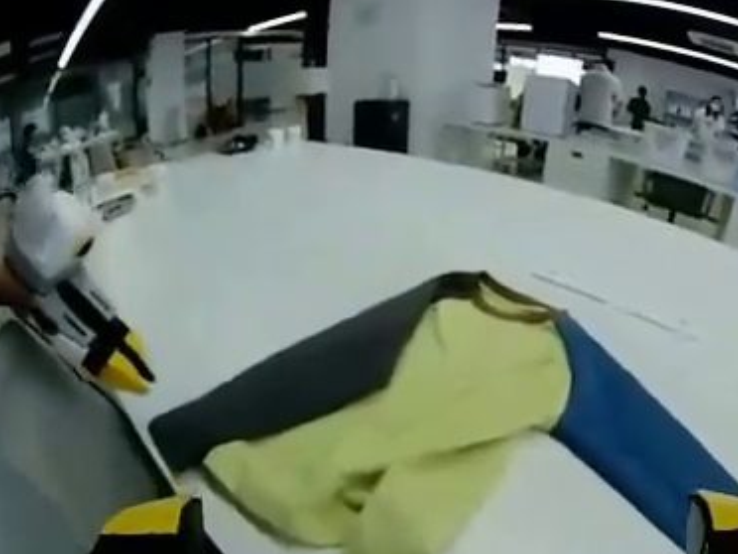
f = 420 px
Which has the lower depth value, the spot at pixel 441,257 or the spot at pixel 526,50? the spot at pixel 441,257
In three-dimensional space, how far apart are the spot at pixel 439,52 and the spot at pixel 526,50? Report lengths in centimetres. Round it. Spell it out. three hundred ninety-eight centimetres
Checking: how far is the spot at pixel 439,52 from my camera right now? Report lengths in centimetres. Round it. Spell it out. two hundred eighty-three centimetres
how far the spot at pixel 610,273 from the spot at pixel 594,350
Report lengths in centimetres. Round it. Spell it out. twenty-seven centimetres
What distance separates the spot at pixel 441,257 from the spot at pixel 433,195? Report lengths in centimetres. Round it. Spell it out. thirty-seven centimetres
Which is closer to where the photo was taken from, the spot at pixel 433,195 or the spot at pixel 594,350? the spot at pixel 594,350
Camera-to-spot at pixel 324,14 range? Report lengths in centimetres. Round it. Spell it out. three hundred twenty-seven centimetres
